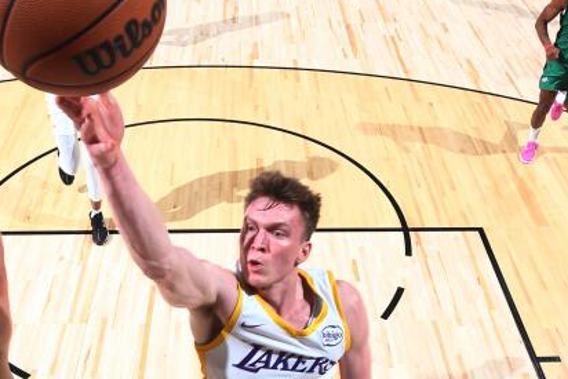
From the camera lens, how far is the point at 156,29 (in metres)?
2.07

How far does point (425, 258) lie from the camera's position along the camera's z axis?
4614mm

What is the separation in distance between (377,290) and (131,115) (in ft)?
8.48

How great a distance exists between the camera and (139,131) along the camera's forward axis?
5.60m

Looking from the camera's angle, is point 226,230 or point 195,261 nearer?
point 195,261

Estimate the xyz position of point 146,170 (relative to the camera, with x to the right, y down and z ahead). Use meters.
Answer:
(-1.00, -0.14, 5.18)

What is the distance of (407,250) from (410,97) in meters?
2.10

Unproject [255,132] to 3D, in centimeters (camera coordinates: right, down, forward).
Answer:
(-23, -44, 571)

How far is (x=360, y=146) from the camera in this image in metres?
5.64

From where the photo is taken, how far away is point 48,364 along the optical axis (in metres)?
3.61

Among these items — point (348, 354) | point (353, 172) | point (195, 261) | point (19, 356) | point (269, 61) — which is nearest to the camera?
point (195, 261)

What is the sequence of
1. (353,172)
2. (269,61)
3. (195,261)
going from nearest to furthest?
1. (195,261)
2. (353,172)
3. (269,61)

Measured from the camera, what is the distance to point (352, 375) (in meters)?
2.31

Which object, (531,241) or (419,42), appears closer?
(531,241)

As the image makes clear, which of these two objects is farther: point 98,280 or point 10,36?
point 98,280

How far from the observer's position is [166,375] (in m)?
3.64

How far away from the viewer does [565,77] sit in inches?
215

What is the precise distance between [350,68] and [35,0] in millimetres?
5129

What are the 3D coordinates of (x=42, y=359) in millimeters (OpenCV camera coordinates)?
(-1276, 896, 3632)

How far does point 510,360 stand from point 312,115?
8.94ft

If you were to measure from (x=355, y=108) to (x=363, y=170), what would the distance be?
37.7 inches

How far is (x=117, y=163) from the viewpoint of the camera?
1.52 meters

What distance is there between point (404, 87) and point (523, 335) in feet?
9.66
